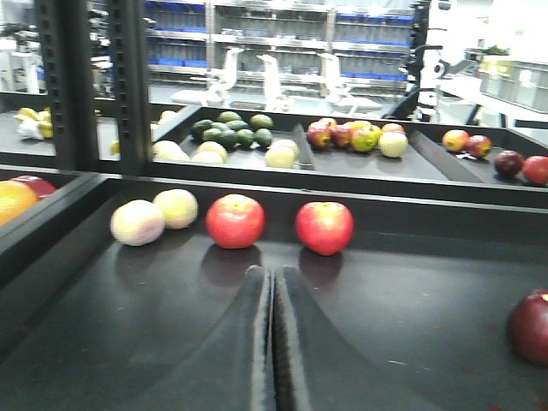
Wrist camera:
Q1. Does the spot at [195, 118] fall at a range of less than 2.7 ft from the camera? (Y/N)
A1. N

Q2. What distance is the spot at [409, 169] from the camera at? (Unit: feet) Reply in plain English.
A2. The z-distance from the camera to the spot at [409, 169] is 4.1 ft.

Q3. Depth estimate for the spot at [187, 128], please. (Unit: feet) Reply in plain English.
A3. The photo places the spot at [187, 128] at a depth of 4.6 ft.

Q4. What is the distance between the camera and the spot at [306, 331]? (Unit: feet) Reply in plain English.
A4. The scene depth at the spot at [306, 331] is 0.3 ft.

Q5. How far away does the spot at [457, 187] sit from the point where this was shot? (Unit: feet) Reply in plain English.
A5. The spot at [457, 187] sits 3.0 ft from the camera.

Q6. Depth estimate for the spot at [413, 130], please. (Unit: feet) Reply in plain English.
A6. The z-distance from the camera to the spot at [413, 130] is 5.1 ft.

